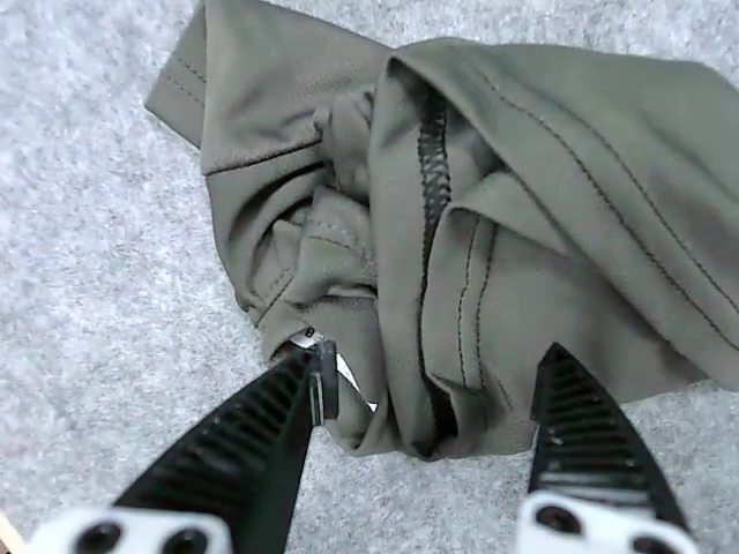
In camera coordinates, the surface at 658,387 has a depth of 0.156 m.
From where the picture was taken, the surface at 696,143 is about 0.113 m away.
Between the surface at 425,421 and the surface at 702,410, the one that comes first in depth is the surface at 425,421.
From the lens, the surface at 94,99 is about 0.161 m away.
Seen from the camera, the surface at 599,309 lies at a depth of 0.143 m.
The camera depth at the surface at 94,275 is 0.171 m.
